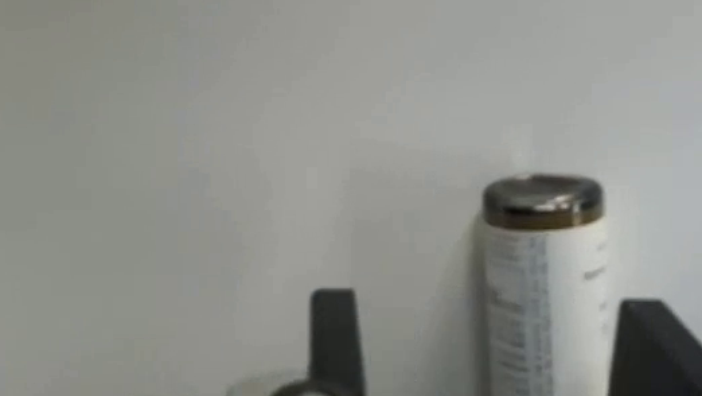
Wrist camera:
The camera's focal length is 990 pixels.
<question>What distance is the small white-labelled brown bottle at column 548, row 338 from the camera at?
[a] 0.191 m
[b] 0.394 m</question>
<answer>a</answer>
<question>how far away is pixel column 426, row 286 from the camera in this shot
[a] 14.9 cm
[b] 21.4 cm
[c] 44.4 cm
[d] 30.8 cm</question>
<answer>b</answer>
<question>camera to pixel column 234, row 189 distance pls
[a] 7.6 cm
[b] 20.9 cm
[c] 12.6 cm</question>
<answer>b</answer>
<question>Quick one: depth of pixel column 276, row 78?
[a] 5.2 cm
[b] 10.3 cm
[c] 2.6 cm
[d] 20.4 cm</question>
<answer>d</answer>
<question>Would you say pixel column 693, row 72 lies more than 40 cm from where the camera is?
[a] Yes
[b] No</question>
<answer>b</answer>
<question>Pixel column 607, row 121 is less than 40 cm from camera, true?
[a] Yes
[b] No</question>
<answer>a</answer>
